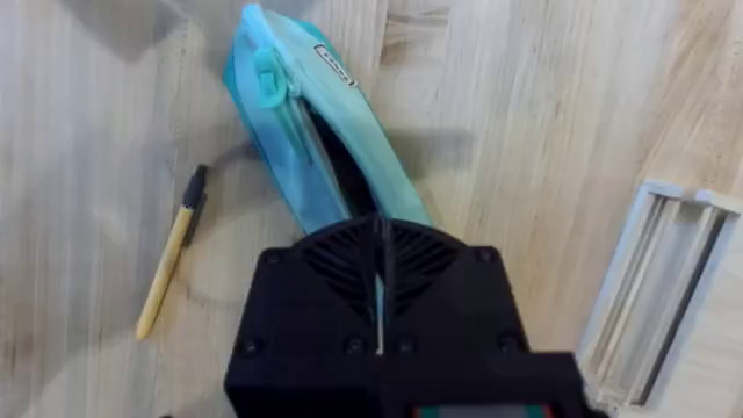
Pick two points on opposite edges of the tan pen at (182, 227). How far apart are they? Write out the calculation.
Real size ≈ 14.7 cm
Edges: (142, 339), (205, 166)
Size in the image = √((205 - 142)² + (339 - 166)²) = 184 px
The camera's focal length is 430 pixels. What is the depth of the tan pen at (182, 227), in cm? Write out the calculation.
Distance from the camera = focal length × real size / size in the image = 430 × 14.7 / 184 = 34.4 cm
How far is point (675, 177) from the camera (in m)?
0.366
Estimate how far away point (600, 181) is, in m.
0.359
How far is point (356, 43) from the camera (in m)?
0.318
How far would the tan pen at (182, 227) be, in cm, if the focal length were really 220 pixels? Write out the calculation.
Distance from the camera = focal length × real size / size in the image = 220 × 14.7 / 184 = 17.6 cm
